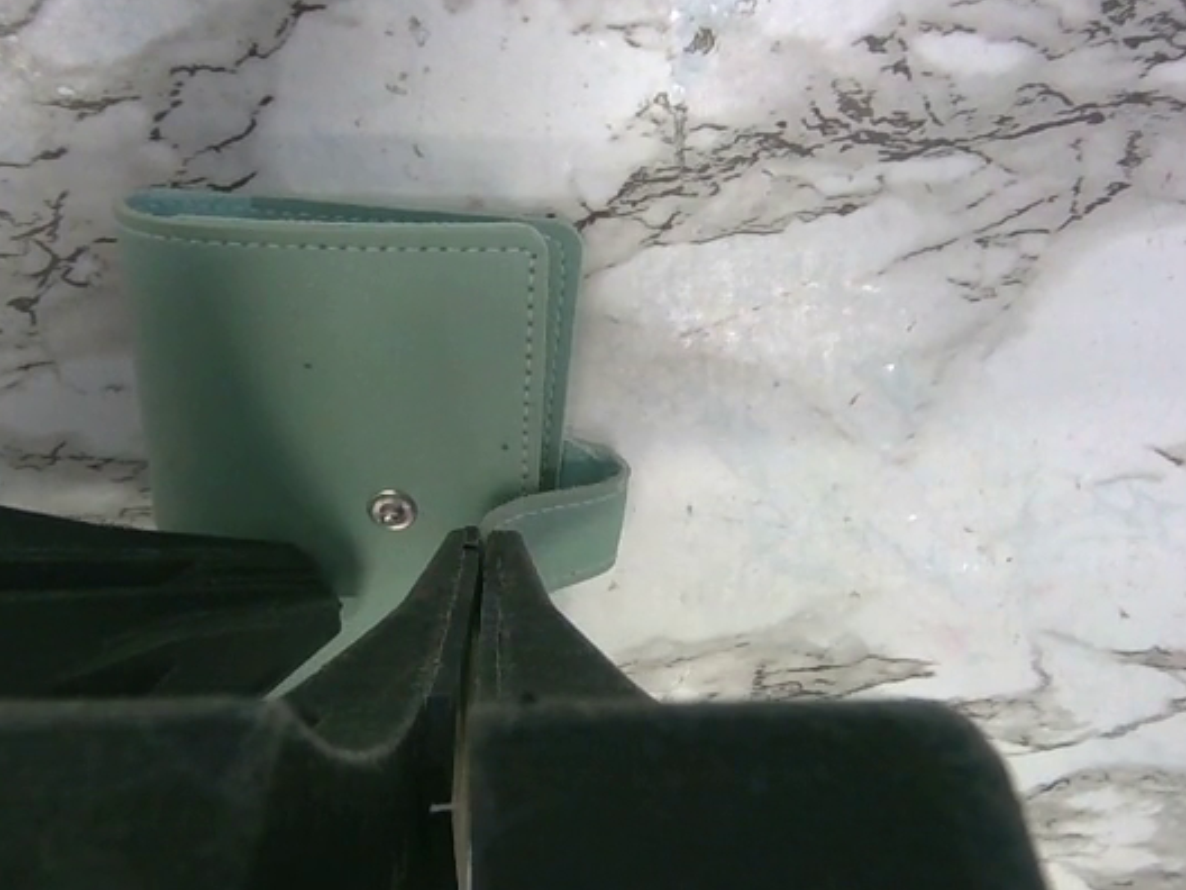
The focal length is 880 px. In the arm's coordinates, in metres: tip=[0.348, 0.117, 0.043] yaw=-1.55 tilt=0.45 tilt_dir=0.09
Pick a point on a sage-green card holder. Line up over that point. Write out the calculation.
Sage-green card holder: at (356, 365)
Spot straight below the gripper: (496, 518)
Gap right in the image ≈ -0.021 m
Gap up in the image ≈ 0.031 m
Image right, in the arm's axes = (cos(yaw), sin(yaw)) = (cos(-1.55), sin(-1.55)) = (0.021, -1.000)
Image up, in the arm's axes = (-sin(yaw), cos(yaw)) = (1.000, 0.021)
Move = gap right · image right + gap up · image up = -0.021 · (0.021, -1.000) + 0.031 · (1.000, 0.021) = (0.031, 0.022) m
Goal = tip + move = (0.348, 0.117) + (0.031, 0.022) = (0.379, 0.139) m
Distance to move = √(0.031² + 0.022²) = 0.038 m
Lined up already (within 0.02 m)? 0.038 ≥ 0.02, so no
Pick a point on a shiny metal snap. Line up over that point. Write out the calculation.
Shiny metal snap: at (391, 509)
Spot straight below the gripper: (496, 518)
Gap right in the image ≈ -0.018 m
Gap up in the image ≈ 0.002 m
Image right, in the arm's axes = (cos(yaw), sin(yaw)) = (cos(-1.55), sin(-1.55)) = (0.021, -1.000)
Image up, in the arm's axes = (-sin(yaw), cos(yaw)) = (1.000, 0.021)
Move = gap right · image right + gap up · image up = -0.018 · (0.021, -1.000) + 0.002 · (1.000, 0.021) = (0.002, 0.018) m
Goal = tip + move = (0.348, 0.117) + (0.002, 0.018) = (0.350, 0.135) m
Distance to move = √(0.002² + 0.018²) = 0.018 m
Lined up already (within 0.02 m)? 0.018 < 0.02, so yes
